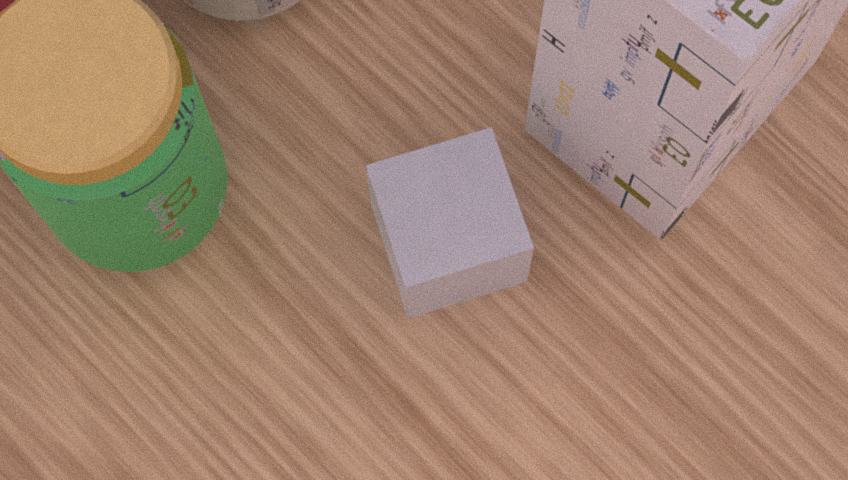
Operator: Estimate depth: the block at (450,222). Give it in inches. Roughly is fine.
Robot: roughly 22in
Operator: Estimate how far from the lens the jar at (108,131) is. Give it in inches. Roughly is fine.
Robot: roughly 19in
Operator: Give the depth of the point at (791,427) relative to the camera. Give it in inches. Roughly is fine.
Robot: roughly 23in
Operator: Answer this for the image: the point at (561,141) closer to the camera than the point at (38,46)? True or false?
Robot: false
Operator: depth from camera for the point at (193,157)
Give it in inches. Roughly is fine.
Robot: roughly 21in
